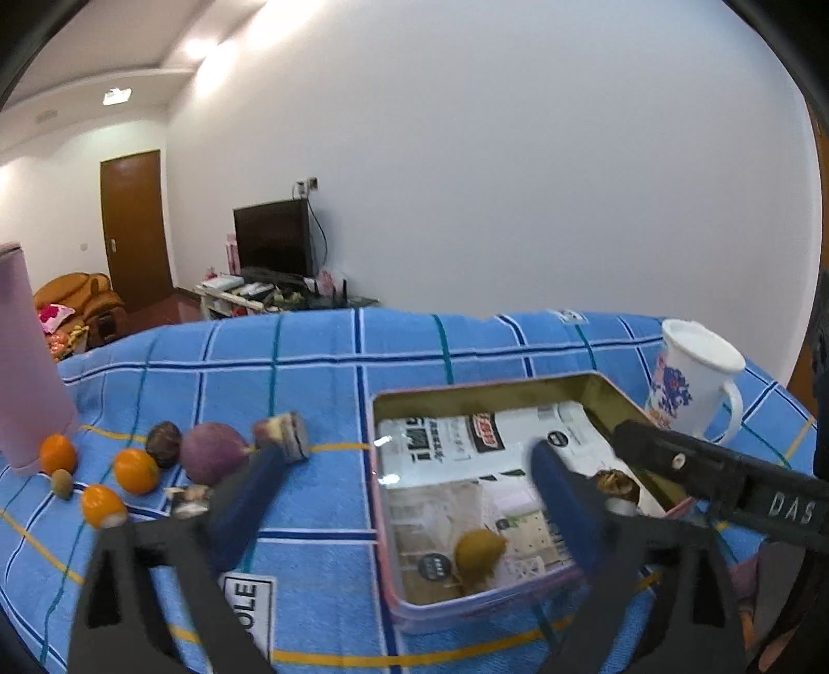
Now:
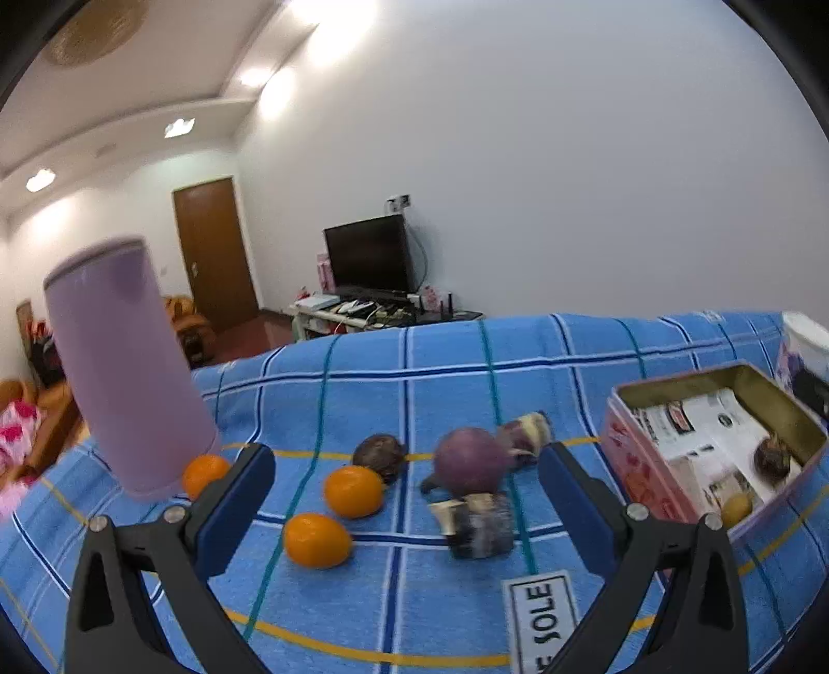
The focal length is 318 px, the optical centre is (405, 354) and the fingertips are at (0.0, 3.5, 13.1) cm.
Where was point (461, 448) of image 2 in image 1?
[193, 441]
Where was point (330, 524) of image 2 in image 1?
[113, 495]
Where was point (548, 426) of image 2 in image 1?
[294, 428]
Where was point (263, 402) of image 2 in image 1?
[105, 388]
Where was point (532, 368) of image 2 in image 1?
[314, 365]
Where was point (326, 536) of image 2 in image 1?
[109, 505]
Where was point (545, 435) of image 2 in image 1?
[287, 437]
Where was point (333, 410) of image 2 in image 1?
[148, 398]
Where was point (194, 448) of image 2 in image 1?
[53, 429]
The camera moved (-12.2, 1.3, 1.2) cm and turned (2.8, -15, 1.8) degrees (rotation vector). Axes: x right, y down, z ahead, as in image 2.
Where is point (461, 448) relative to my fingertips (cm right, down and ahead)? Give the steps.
In image 1: (193, 441)
Lens distortion: too large to triangulate
Depth ≈ 18.1 cm
Right of the camera ≈ 3.3 cm
Down from the camera ≈ 5.6 cm
Offset = (right, down, depth) - fingertips = (3.3, 5.6, 18.1) - (0.0, 3.5, 13.1) = (3.3, 2.1, 5.0) cm
Between the fingers? no
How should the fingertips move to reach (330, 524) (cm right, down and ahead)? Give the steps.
In image 1: (113, 495)
Lens distortion: too large to triangulate
Depth ≈ 16.6 cm
Right of the camera ≈ -4.5 cm
Down from the camera ≈ 10.1 cm
Offset = (right, down, depth) - fingertips = (-4.5, 10.1, 16.6) - (0.0, 3.5, 13.1) = (-4.5, 6.6, 3.5) cm
Between the fingers? no
